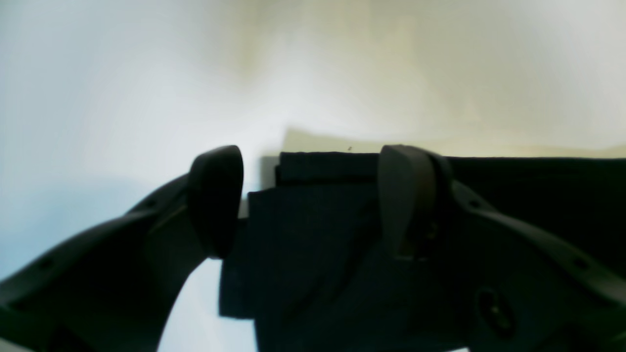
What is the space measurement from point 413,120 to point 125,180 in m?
0.20

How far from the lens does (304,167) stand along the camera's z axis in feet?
0.55

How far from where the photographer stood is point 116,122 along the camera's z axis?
174 mm

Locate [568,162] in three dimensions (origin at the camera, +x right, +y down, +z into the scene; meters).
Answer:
(0.172, -0.011, 0.180)

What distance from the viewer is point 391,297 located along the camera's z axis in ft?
0.54

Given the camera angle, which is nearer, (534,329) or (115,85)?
(534,329)

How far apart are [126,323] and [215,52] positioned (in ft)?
0.57

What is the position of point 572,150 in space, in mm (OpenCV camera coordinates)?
(193, -21, 199)

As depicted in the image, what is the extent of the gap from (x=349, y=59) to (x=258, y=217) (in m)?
0.13

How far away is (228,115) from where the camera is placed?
180 mm

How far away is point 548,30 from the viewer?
0.21 meters

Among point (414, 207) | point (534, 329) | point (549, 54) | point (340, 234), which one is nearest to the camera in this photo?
point (534, 329)

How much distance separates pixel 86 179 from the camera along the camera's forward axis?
169mm

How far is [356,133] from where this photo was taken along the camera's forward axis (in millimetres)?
186

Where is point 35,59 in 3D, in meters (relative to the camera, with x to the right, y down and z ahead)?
(-0.190, -0.080, 0.174)

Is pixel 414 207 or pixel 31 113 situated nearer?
pixel 414 207

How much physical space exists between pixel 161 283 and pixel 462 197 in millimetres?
88

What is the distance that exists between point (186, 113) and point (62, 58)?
0.300 ft

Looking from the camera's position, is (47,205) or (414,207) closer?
(414,207)

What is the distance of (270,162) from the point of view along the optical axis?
0.18 metres

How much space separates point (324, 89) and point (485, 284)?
15.5cm

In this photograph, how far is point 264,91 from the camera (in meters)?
0.18

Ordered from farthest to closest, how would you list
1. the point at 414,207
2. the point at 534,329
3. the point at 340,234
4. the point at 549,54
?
the point at 549,54
the point at 340,234
the point at 414,207
the point at 534,329
